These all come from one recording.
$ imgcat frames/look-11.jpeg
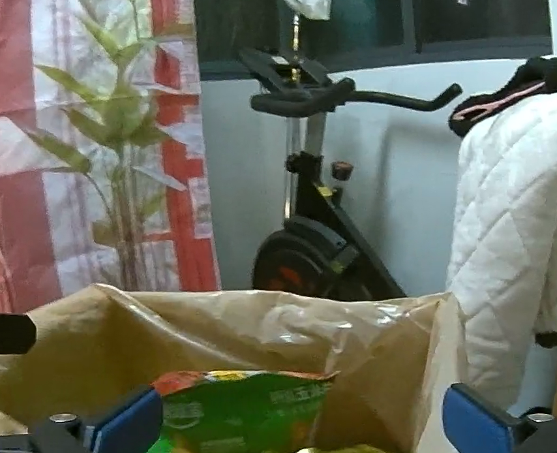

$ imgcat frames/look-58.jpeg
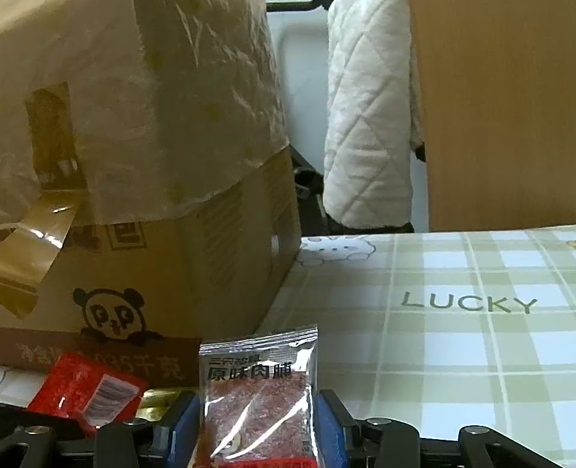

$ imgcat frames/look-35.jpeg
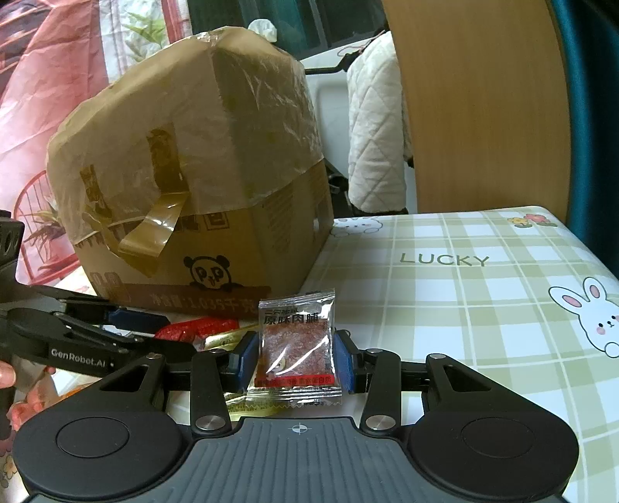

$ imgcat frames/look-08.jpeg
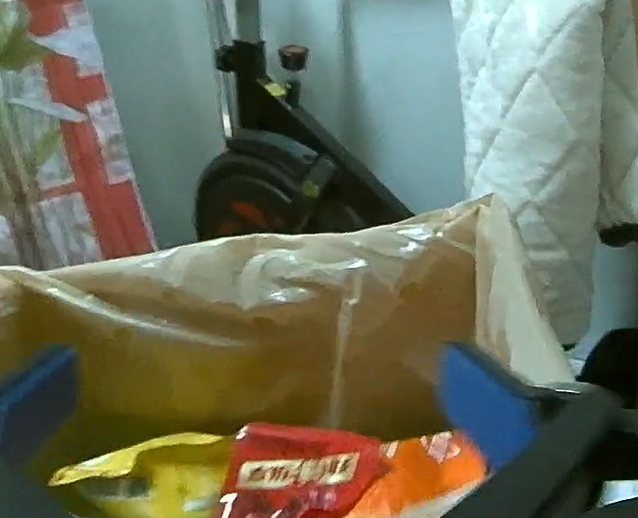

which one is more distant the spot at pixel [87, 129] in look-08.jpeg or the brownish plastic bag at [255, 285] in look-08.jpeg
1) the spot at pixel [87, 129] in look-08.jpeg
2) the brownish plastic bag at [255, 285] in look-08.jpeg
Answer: 1) the spot at pixel [87, 129] in look-08.jpeg
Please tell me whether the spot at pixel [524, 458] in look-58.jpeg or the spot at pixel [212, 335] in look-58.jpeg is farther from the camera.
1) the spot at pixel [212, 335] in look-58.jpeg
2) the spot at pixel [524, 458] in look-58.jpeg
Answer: 1) the spot at pixel [212, 335] in look-58.jpeg
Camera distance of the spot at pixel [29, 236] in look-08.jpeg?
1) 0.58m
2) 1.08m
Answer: 2) 1.08m
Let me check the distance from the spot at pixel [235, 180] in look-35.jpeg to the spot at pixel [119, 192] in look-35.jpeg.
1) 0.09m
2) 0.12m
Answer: 2) 0.12m
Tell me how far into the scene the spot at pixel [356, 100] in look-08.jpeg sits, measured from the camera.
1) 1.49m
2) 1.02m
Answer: 1) 1.49m
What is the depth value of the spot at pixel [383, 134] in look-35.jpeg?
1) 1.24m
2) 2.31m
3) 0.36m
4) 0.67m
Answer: 4) 0.67m
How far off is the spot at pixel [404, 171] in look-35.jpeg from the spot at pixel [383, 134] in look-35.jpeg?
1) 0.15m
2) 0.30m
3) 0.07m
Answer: 1) 0.15m
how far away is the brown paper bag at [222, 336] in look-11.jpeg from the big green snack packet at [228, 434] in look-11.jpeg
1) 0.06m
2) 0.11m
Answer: 2) 0.11m
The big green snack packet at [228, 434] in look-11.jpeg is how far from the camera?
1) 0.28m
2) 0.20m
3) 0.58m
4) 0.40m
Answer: 1) 0.28m
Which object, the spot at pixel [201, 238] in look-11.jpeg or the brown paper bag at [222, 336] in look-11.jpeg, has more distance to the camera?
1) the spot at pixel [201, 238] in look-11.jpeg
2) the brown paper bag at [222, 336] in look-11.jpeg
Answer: 1) the spot at pixel [201, 238] in look-11.jpeg
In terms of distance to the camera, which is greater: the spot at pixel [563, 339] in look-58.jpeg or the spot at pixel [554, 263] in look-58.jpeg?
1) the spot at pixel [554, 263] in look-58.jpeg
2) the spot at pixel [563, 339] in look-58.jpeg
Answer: 1) the spot at pixel [554, 263] in look-58.jpeg
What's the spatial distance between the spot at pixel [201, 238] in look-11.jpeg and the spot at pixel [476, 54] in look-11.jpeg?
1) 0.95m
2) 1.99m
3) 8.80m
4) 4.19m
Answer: 1) 0.95m
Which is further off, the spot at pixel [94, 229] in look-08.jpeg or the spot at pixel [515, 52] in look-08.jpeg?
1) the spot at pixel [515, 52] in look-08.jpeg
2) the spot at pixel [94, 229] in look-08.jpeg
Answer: 2) the spot at pixel [94, 229] in look-08.jpeg
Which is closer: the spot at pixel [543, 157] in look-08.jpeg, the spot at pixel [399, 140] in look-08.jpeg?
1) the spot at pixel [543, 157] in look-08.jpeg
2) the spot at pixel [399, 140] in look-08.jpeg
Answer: 1) the spot at pixel [543, 157] in look-08.jpeg
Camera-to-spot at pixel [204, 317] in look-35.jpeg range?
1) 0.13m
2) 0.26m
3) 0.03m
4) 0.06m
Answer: 2) 0.26m
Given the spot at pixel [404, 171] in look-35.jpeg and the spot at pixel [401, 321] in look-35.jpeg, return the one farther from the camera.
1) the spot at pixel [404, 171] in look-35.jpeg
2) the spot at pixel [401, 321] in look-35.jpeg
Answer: 1) the spot at pixel [404, 171] in look-35.jpeg
